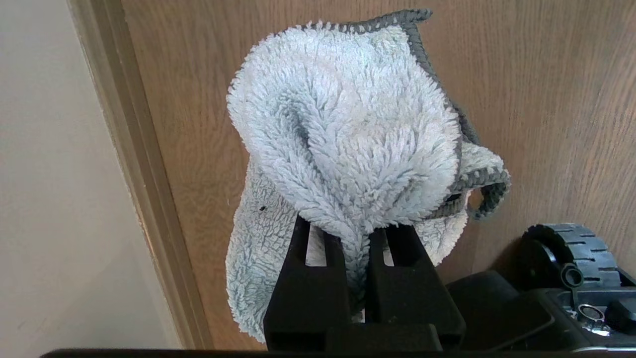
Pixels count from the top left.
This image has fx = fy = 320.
distance from camera to the surface at (149,223) in centimeters? Number only.
46.0
distance from camera to the surface at (616,152) in centimeters? Number only.
47.4
distance from camera to the surface at (114,218) in centimeters? Number only.
40.3
